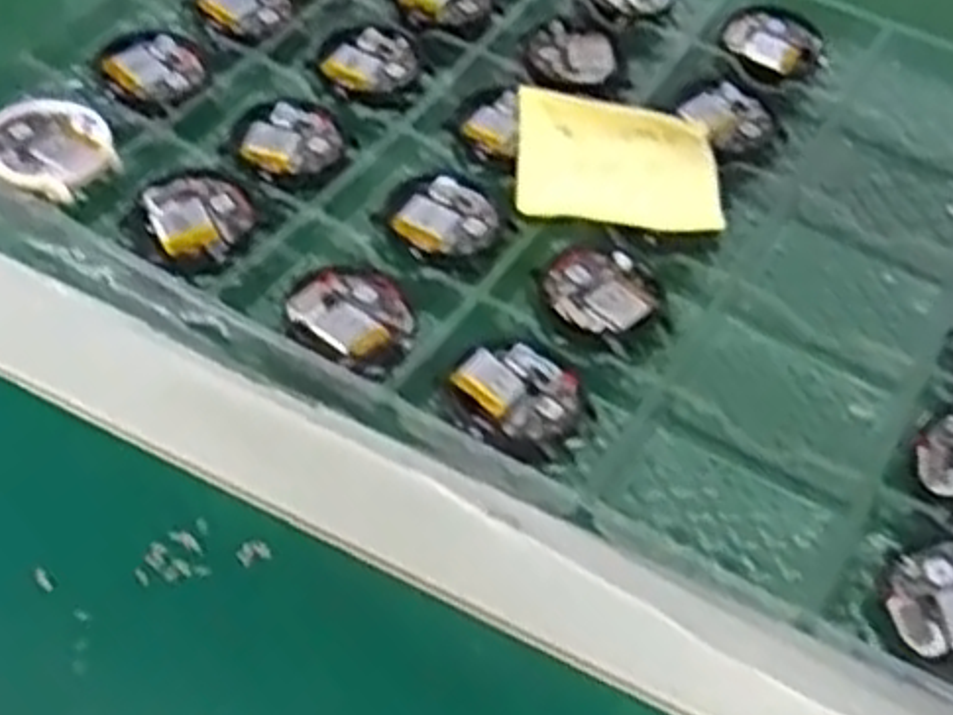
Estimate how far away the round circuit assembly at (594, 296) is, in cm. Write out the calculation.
Endpoints: (540, 299), (664, 299)
Physical size ~ 4.4 cm
Size in the image = 664 - 540 = 124 px
Focal length ~ 1230 px
Depth = focal length * physical size / size in the image = 1230 * 4.4 / 124 = 43.6 cm
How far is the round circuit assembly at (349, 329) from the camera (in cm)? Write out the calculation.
Endpoints: (283, 322), (416, 322)
Physical size ~ 4.4 cm
Size in the image = 416 - 283 = 133 px
Depth = focal length * physical size / size in the image = 1230 * 4.4 / 133 = 40.7 cm
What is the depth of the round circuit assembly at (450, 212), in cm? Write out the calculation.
Endpoints: (385, 218), (500, 218)
Physical size ~ 4.2 cm
Size in the image = 500 - 385 = 115 px
Depth = focal length * physical size / size in the image = 1230 * 4.2 / 115 = 44.9 cm
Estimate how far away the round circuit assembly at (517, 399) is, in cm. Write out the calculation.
Endpoints: (465, 355), (573, 437)
Physical size ~ 4.4 cm
Size in the image = sqrt((573 - 465)**2 + (437 - 355)**2) = 136 px
Depth = focal length * physical size / size in the image = 1230 * 4.4 / 136 = 39.8 cm
